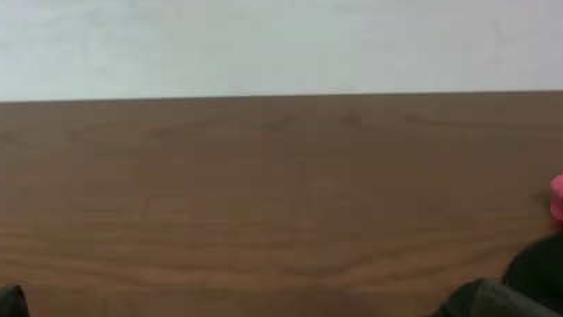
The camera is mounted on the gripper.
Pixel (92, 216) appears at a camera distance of 15.3 inches.
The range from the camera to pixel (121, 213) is 15.4 inches.
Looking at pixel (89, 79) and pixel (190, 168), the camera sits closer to pixel (190, 168).
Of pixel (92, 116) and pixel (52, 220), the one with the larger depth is pixel (92, 116).
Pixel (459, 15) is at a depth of 22.6 inches.
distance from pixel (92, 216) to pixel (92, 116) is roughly 8.6 inches
